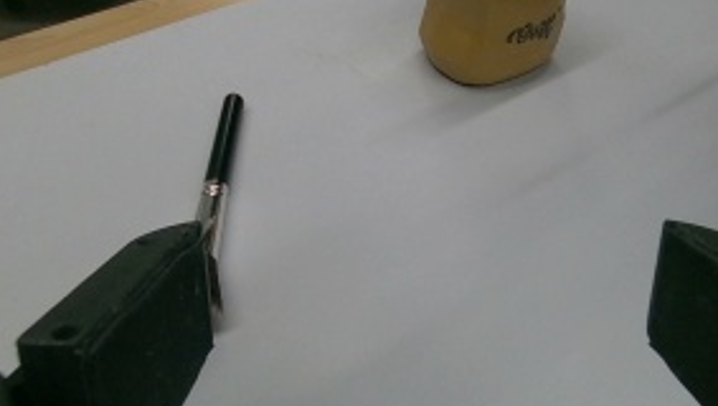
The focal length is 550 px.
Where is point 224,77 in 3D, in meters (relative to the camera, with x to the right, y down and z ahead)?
(-0.083, -0.078, 0.347)

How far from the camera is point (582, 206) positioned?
0.851 feet

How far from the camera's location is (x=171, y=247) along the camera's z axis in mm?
88

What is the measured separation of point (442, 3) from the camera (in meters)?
0.311

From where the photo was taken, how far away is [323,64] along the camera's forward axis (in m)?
0.353

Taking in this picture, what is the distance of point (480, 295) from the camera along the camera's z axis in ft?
0.748

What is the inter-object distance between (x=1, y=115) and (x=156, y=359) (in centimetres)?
31.8

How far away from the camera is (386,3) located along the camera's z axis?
404mm

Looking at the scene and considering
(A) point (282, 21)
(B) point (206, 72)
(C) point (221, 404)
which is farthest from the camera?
(A) point (282, 21)

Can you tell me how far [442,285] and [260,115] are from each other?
0.152 metres

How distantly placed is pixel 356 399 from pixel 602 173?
0.168m

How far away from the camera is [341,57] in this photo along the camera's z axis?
0.358 metres

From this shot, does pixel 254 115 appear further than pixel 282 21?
No

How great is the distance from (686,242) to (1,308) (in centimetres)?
25.6

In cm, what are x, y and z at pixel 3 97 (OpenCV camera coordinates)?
(-21.6, -6.4, 34.1)

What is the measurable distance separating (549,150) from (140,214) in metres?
0.209

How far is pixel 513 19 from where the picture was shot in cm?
29.6

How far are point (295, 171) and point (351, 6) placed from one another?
0.570 feet

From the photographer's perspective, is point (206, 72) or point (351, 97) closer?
point (351, 97)

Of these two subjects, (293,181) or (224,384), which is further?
(293,181)

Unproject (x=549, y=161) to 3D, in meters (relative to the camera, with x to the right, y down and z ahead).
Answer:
(0.098, -0.022, 0.282)

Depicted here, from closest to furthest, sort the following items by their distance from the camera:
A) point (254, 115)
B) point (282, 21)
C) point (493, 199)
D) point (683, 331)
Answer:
point (683, 331) → point (493, 199) → point (254, 115) → point (282, 21)

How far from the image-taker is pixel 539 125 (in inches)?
11.88
